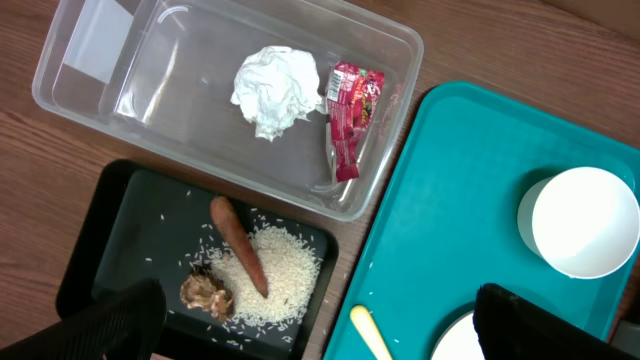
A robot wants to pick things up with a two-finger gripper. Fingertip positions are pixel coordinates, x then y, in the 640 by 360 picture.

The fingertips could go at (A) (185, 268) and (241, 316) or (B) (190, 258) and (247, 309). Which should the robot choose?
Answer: A

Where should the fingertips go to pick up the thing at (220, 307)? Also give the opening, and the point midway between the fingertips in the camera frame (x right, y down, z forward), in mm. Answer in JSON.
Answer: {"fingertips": [[196, 316], [226, 274]], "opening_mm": 60, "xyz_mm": [-129, 133, 378]}

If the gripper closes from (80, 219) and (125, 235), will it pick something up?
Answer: Yes

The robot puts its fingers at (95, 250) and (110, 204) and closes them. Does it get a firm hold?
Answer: No

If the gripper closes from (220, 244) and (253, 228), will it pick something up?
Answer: Yes

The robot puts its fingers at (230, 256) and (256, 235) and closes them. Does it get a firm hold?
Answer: Yes

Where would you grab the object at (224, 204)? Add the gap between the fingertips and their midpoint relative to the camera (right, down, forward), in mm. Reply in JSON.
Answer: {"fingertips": [[226, 255], [259, 239]], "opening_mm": 42, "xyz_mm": [-91, 76, 376]}

